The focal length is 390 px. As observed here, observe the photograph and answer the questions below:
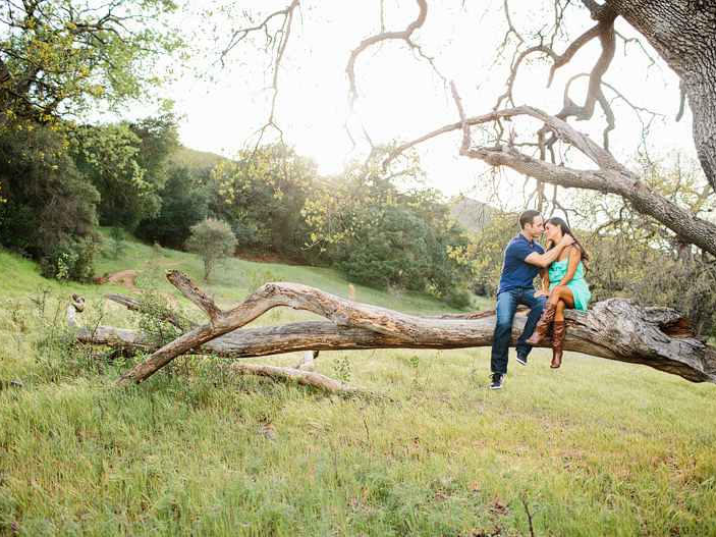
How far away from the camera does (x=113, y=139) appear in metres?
10.9

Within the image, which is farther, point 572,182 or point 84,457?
point 572,182

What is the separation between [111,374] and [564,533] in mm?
5996

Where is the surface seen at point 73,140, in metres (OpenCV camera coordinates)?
(-7.32, -3.31, 10.11)

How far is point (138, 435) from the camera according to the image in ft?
13.6

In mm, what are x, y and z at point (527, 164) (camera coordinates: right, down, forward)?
(2564, -1573, 5802)

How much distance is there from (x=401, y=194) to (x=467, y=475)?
6335 mm

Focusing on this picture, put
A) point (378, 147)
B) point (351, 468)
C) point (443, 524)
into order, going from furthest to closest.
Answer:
1. point (378, 147)
2. point (351, 468)
3. point (443, 524)

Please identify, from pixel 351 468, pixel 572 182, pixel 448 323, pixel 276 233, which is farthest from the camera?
pixel 276 233

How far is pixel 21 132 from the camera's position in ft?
63.8

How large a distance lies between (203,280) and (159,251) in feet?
27.4

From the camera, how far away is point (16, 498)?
3.14 meters

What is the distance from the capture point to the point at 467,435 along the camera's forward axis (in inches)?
189

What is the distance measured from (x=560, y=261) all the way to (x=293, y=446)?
379 centimetres

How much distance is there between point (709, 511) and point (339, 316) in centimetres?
361

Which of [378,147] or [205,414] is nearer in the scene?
[205,414]

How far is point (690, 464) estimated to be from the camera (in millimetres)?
3985

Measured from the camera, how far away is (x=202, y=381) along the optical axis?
5616 millimetres

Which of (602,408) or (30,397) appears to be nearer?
(30,397)

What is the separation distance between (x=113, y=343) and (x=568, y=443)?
6931 millimetres

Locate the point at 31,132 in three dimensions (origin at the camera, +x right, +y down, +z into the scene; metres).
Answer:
(-15.23, -6.32, 18.31)

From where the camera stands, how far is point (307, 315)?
19769 mm

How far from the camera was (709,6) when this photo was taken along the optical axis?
4.20m
